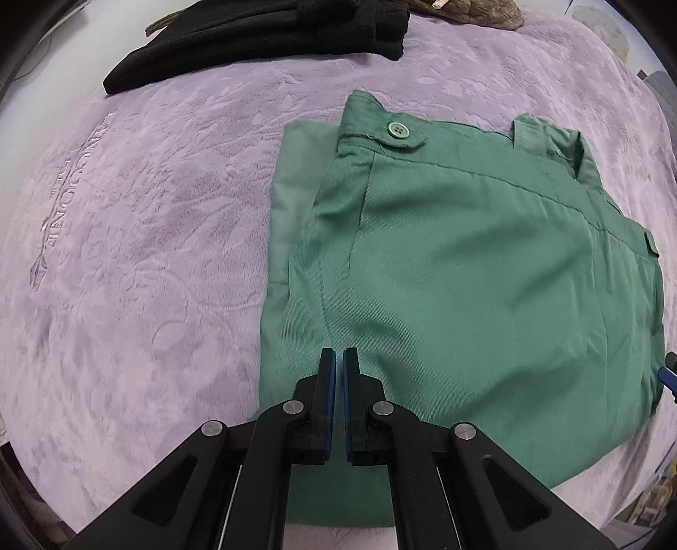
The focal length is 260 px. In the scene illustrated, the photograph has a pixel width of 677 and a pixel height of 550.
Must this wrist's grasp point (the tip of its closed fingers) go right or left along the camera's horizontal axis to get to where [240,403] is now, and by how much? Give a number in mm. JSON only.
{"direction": "left", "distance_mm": 58}

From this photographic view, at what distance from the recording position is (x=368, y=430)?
0.071m

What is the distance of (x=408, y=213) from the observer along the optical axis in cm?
14.5

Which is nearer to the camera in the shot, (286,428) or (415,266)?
(286,428)

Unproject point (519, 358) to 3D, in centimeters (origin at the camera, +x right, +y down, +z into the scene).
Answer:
(10.7, 4.2, 12.5)

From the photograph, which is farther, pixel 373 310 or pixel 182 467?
pixel 373 310

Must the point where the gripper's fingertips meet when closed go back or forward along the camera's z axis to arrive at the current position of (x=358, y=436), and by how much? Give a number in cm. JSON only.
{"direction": "back", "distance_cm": 6.3}

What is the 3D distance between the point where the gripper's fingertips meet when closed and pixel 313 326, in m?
0.020

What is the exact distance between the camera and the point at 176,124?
0.175 m

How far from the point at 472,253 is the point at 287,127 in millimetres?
152

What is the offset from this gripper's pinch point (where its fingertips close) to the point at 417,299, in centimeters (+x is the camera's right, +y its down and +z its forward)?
(4.1, -2.9, 0.4)

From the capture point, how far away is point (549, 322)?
132 mm

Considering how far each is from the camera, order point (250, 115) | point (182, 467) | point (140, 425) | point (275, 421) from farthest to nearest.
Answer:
point (250, 115) > point (140, 425) > point (275, 421) > point (182, 467)

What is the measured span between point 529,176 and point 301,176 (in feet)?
0.564

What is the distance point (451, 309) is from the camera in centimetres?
13.4

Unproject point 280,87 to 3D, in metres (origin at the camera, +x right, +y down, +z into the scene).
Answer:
(-0.055, -0.188, 0.187)

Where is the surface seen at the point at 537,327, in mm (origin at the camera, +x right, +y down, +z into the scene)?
(126, 25, 132)

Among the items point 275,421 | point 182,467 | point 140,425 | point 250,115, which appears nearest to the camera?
point 182,467

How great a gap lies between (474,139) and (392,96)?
0.291 feet

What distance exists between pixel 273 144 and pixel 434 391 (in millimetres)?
193

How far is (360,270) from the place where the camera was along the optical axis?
14.0cm

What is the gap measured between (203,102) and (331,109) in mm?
131

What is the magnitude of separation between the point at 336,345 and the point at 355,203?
0.260 ft

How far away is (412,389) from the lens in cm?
12.1

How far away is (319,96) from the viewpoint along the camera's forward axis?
184 millimetres

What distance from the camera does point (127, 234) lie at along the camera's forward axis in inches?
5.99
